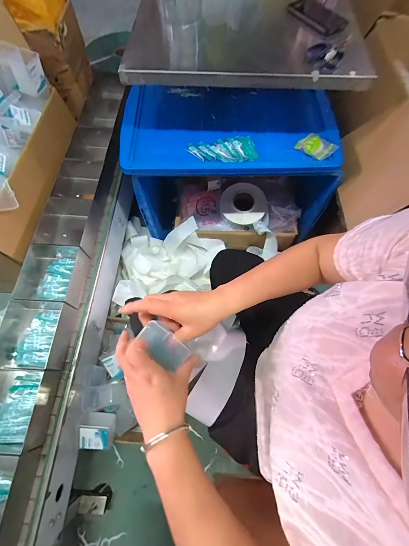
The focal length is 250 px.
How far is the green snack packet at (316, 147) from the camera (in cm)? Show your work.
Edges: (300, 139), (332, 154)
True span ~ 10.0 cm
Span in the image = sqrt((332 - 300)**2 + (154 - 139)**2) = 35 px
Distance = focal length * true span / span in the image = 250 * 10.0 / 35 = 71.4 cm
